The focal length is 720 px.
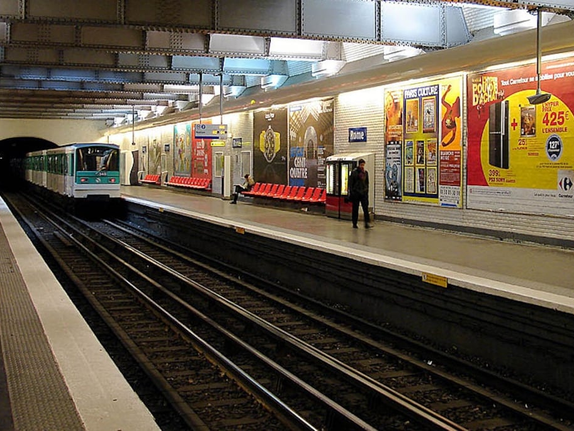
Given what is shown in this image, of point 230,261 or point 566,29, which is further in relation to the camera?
point 230,261

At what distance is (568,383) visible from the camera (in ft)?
22.0

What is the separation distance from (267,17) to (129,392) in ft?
34.0

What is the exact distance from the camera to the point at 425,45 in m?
14.7

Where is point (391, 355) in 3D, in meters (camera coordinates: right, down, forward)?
(1.18, 1.58, 8.16)

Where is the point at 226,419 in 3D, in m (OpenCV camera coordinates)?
(-0.53, 1.78, 6.37)

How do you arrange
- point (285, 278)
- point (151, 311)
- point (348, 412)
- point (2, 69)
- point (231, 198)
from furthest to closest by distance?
point (231, 198), point (2, 69), point (285, 278), point (151, 311), point (348, 412)

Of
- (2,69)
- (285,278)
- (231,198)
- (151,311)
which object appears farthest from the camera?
(231,198)

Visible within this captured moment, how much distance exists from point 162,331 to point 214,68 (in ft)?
41.4

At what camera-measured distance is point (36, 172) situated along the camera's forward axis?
4117cm

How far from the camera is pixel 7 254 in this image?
12494 mm

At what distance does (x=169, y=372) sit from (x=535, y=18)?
29.4ft

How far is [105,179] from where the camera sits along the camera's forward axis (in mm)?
26256

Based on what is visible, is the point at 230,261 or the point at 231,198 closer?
the point at 230,261

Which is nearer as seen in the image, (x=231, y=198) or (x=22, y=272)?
(x=22, y=272)

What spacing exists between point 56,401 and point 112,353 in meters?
4.34

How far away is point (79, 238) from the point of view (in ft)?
70.8

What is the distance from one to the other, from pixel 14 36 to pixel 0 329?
1067 cm

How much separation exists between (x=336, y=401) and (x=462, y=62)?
775 cm

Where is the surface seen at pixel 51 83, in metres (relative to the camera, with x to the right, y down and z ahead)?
(-8.37, -4.70, 26.25)

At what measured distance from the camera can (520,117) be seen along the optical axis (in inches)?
485

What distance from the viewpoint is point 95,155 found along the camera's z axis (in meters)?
25.8

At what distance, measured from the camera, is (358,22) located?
14371 millimetres
